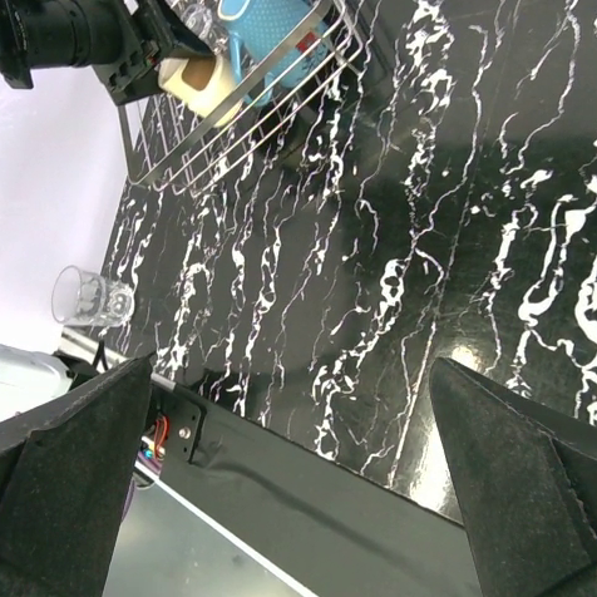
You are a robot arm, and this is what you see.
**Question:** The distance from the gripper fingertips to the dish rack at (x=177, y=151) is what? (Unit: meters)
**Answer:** That's about 0.443 meters.

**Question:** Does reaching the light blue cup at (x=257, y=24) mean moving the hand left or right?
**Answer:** Looks like left.

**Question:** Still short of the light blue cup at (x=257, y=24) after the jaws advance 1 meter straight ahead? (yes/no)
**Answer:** no

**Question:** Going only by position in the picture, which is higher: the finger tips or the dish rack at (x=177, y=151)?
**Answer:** The dish rack at (x=177, y=151) is higher in the picture.

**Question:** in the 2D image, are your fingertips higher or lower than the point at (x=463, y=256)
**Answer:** The fingertips are lower in the 2D image.

